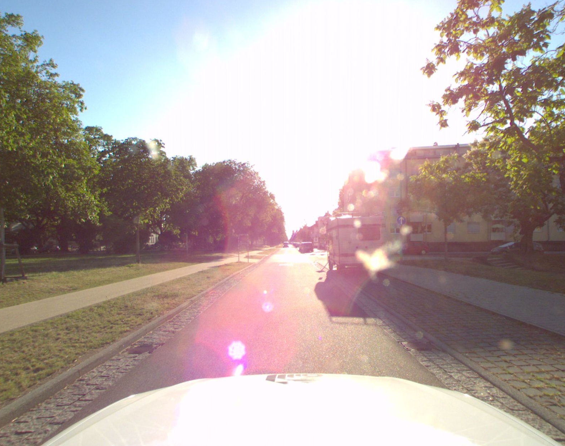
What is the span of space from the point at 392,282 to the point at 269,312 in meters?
6.48

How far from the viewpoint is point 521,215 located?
87.5ft

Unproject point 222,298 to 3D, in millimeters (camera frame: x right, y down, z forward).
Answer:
(-1695, 2133, 9778)

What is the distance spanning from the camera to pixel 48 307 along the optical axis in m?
7.82

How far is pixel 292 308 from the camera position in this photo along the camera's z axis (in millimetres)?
8026

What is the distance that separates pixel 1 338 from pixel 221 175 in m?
40.7

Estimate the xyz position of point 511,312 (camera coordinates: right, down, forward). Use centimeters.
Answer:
(461, 178, 679)

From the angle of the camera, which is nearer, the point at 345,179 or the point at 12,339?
the point at 12,339

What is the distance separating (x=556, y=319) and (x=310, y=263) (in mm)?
20218

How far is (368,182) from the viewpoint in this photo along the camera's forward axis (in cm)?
5243

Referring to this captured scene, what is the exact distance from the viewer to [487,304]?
770 cm

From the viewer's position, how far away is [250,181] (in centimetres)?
4781

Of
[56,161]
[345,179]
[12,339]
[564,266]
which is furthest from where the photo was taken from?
[345,179]

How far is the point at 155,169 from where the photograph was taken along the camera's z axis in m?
20.0

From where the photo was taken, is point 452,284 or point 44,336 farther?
point 452,284

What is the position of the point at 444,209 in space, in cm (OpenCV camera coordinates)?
(864, -68, 1834)

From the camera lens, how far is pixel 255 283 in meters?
13.0

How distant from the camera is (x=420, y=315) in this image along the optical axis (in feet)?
23.3

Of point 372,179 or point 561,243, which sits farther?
point 372,179

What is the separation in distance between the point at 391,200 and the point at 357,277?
39883 millimetres

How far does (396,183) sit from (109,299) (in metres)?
48.8

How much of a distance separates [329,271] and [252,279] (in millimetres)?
5608

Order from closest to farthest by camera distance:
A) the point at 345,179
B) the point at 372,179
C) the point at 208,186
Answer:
the point at 208,186 → the point at 372,179 → the point at 345,179
